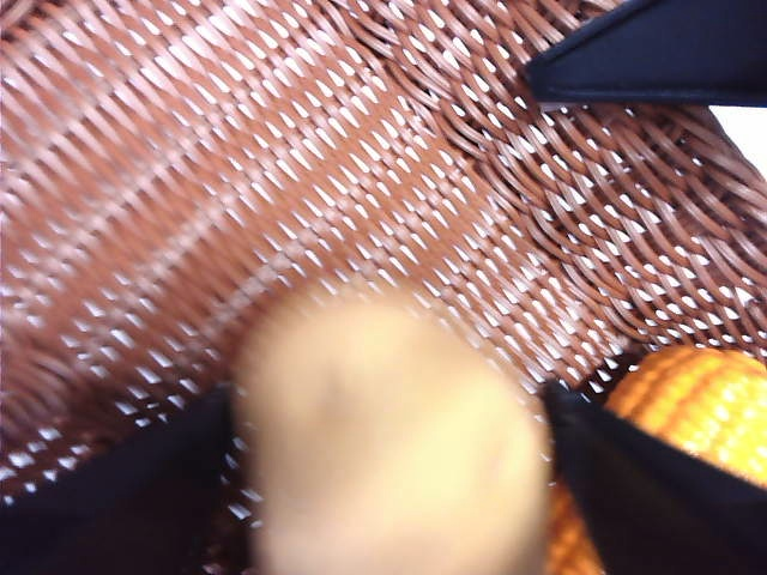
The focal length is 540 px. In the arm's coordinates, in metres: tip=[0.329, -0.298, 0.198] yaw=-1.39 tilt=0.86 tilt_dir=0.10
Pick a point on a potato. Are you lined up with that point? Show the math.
Potato: at (390, 445)
Spot straight below the gripper: (392, 398)
Offset right in the picture: about -0.002 m
Offset up in the picture: about -0.016 m
Picture right, in the arm's axes = (cos(yaw), sin(yaw)) = (cos(-1.39), sin(-1.39)) = (0.180, -0.984)
Picture up, in the arm's axes = (-sin(yaw), cos(yaw)) = (0.984, 0.180)
Move = offset right * picture right + offset up * picture up = -0.002 * (0.180, -0.984) + (-0.016) * (0.984, 0.180) = (-0.016, -0.001) m
Goal = tip + move = (0.329, -0.298) + (-0.016, -0.001) = (0.313, -0.299) m
Distance to move = sqrt((-0.016)^2 + (-0.001)^2) = 0.016 m
Lined up (within 0.02 m)? 0.016 < 0.02, so yes
